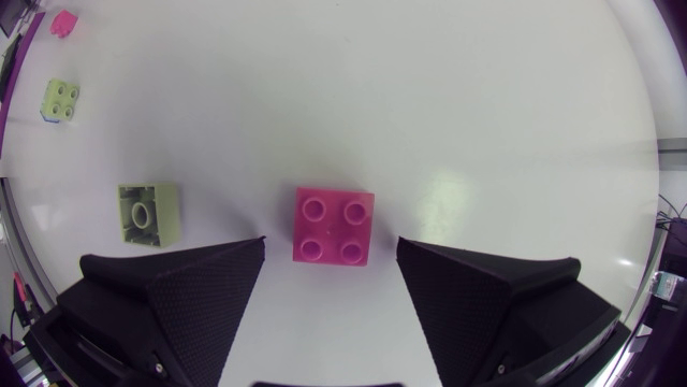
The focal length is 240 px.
Query: From the camera's point of view, is the pink brick located at x=334, y=225 more than 7.2 inches away? (yes/no)
Result: No
Query: From this vantage point, how far off is the point at x=450, y=220 in inches?
Result: About 4.6 inches
Query: Need the farther of the point at x=281, y=134 and the point at x=439, y=330 from the camera.
Result: The point at x=281, y=134
Query: What is the true 3D distance from the pink brick located at x=334, y=225 to the point at x=364, y=82 in inches?
Result: About 2.8 inches
Query: From the camera, how far is the point at x=364, y=82 in inches?
Result: About 4.5 inches
Query: How far from the camera would you say the point at x=225, y=144 is in inches?
Result: About 4.5 inches
Query: The point at x=324, y=152 — depth in inches?
Result: About 4.6 inches
Query: The point at x=390, y=288 is how far from the camera in inches?
Result: About 4.7 inches
